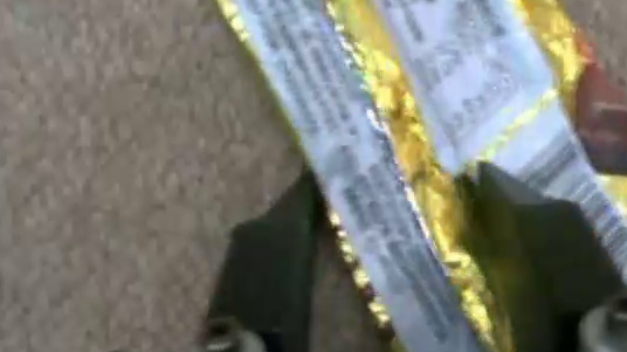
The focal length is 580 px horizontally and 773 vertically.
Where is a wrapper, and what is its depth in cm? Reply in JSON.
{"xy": [406, 33], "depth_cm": 13.5}
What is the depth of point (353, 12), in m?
0.13
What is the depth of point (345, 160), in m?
0.12
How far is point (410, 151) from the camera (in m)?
0.12
